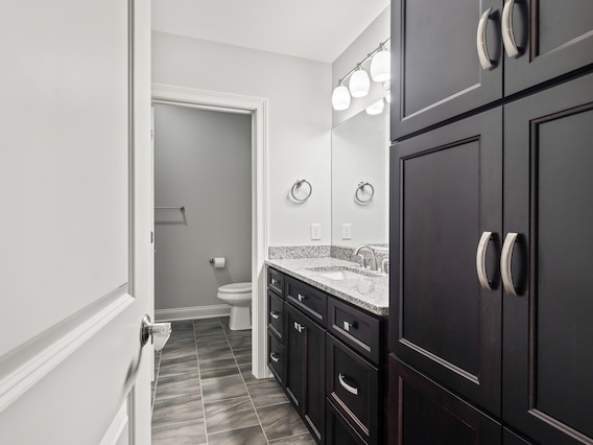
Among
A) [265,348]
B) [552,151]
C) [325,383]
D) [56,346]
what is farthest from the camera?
[265,348]

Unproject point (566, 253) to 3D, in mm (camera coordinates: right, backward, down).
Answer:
(496, -612, 57)

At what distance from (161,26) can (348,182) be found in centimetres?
175

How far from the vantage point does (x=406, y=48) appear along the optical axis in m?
1.01

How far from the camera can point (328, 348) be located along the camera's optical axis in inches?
60.1

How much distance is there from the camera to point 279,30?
2.28 meters

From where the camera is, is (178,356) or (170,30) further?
(178,356)

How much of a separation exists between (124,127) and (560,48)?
0.82 metres

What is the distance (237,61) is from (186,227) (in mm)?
2051

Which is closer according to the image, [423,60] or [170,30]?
[423,60]

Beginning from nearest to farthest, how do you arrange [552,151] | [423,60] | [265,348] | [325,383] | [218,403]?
[552,151], [423,60], [325,383], [218,403], [265,348]

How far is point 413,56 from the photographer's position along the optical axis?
98cm

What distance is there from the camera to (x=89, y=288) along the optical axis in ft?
1.34

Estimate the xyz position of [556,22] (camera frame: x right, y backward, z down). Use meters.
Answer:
(0.49, -0.63, -0.38)

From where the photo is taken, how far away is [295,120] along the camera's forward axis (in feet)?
8.62

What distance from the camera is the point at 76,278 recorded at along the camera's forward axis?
1.21 ft

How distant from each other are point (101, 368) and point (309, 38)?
2.52 m

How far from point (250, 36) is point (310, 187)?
1209 millimetres

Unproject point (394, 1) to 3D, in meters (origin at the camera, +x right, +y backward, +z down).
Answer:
(0.32, -1.08, -0.73)

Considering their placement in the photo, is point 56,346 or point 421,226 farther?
point 421,226

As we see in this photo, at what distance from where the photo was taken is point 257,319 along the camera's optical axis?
253 cm

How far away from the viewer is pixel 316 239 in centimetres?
268

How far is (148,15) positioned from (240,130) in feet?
11.2
